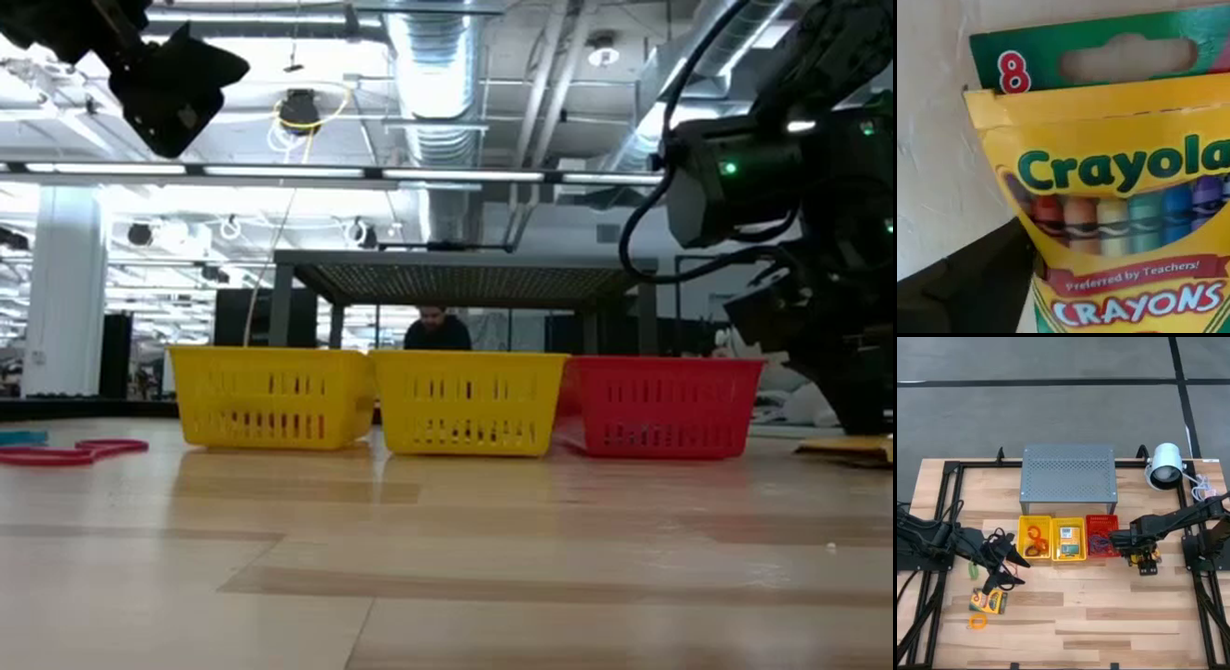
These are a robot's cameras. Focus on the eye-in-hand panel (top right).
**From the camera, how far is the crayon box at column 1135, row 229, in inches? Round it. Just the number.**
3

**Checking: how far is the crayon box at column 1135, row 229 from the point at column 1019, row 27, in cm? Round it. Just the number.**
5

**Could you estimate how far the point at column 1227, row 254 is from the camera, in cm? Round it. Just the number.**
9

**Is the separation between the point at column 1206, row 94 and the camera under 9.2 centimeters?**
yes

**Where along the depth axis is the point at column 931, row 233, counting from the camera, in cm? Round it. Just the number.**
11

